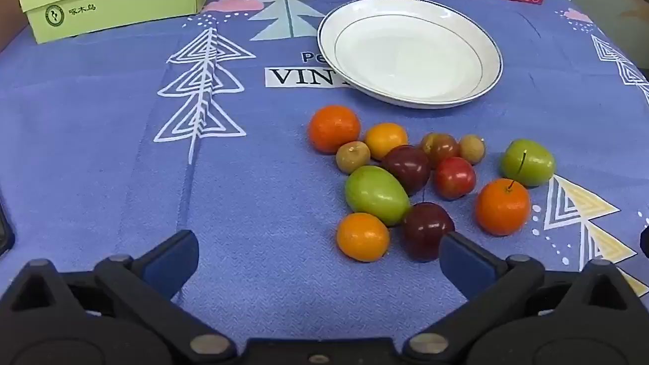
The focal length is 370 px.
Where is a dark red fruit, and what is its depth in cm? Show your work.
Pixel: (427, 230)
Edges: (408, 256), (440, 206)
Apparent size = sqrt((440 - 408)^2 + (256 - 206)^2) = 59 px
True size: about 3.7 cm
Distance from the camera = focal length * true size / apparent size = 370 * 3.7 / 59 = 23.2 cm
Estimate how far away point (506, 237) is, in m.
0.234
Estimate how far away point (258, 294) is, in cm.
21.0
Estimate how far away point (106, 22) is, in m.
0.431
